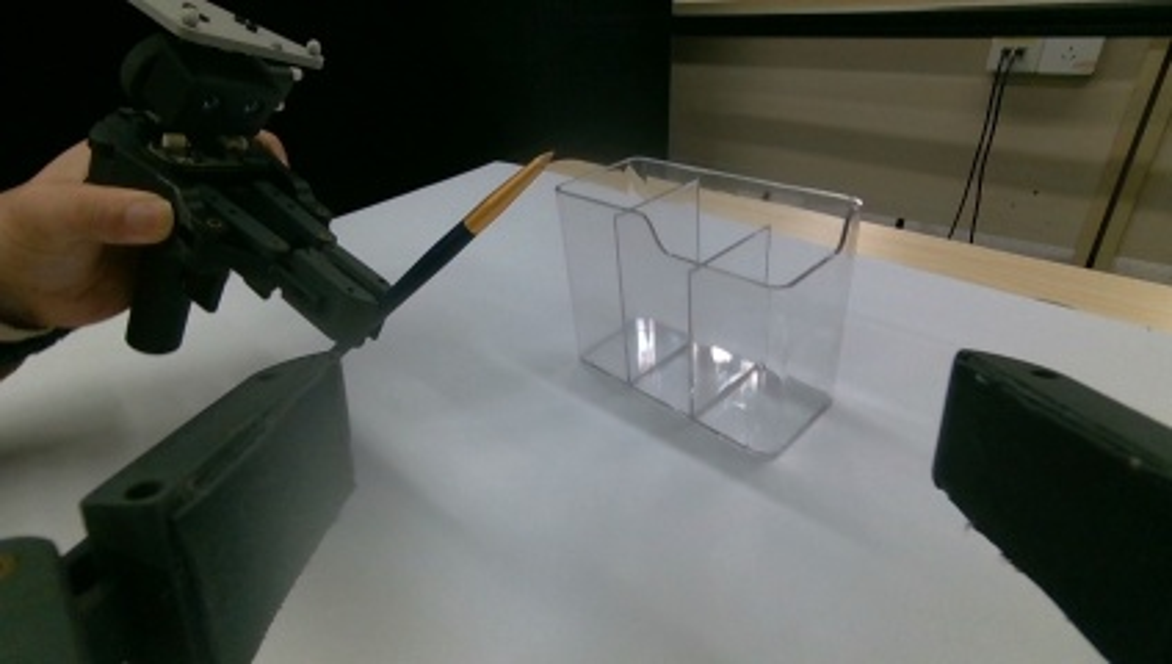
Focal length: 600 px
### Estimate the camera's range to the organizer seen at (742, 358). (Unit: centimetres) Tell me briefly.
The depth of the organizer seen at (742, 358) is 24.1 centimetres.

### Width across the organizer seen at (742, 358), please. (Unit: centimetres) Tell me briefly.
The estimated width of the organizer seen at (742, 358) is 13.0 centimetres.

